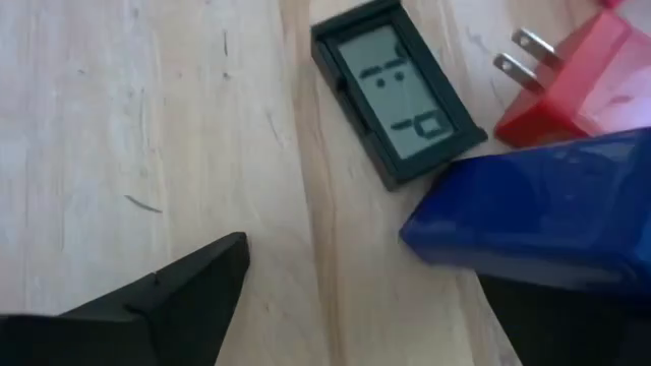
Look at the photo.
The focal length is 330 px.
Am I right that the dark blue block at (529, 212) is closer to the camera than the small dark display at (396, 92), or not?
yep
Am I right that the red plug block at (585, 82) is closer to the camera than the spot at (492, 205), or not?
nope
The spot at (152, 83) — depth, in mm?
124mm
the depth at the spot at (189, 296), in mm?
72mm
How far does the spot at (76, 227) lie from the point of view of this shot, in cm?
11cm
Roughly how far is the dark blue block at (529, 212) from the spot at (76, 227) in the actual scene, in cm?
14cm
